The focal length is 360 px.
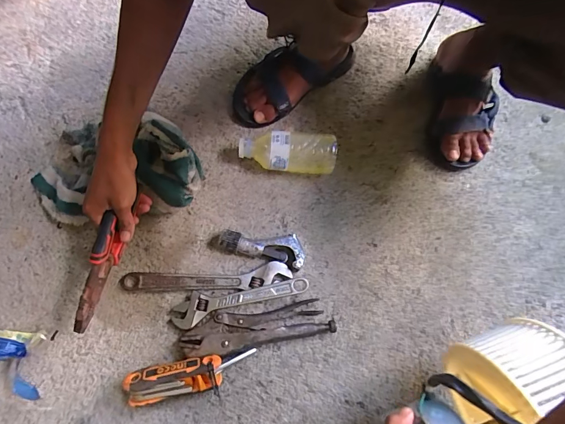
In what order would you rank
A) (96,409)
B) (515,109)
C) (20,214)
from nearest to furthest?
1. (96,409)
2. (20,214)
3. (515,109)

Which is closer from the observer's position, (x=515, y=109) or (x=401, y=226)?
(x=401, y=226)

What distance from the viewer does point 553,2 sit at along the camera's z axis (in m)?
0.436

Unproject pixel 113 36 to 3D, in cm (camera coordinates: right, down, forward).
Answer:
(-31.5, -32.7, 64.7)

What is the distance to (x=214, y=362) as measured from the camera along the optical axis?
471 mm

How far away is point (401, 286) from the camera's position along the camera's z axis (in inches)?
22.22

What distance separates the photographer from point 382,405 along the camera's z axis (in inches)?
20.05

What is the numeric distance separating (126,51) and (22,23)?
0.393 m

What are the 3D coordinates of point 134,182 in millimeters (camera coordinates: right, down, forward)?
(-192, -37, 451)

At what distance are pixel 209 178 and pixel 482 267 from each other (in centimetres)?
45.5

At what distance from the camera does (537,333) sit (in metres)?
0.423

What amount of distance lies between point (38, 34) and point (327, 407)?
79.3 cm

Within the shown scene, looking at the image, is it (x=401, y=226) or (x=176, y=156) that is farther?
(x=401, y=226)

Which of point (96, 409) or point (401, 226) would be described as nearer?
point (96, 409)

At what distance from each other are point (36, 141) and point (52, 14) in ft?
0.854

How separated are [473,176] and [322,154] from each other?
274 mm

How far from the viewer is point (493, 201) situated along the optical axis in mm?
628

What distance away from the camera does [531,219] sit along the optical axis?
62.5 centimetres

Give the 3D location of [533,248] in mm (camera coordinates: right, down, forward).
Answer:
(399, 59, 604)

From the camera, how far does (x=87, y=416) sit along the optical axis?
1.524 ft

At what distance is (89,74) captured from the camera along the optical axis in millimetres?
611

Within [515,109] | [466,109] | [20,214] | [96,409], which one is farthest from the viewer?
[515,109]

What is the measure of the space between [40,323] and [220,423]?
0.963 ft
